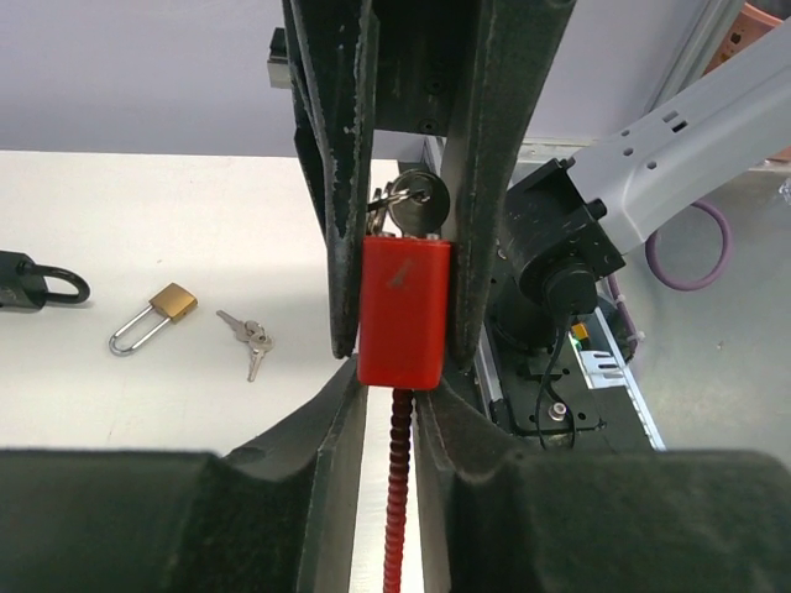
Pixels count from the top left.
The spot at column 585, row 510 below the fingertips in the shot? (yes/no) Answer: Yes.
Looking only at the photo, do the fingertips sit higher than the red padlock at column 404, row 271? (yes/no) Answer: No.
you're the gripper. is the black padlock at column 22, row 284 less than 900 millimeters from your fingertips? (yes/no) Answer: Yes.
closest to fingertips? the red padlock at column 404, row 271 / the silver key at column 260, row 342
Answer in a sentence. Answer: That would be the red padlock.
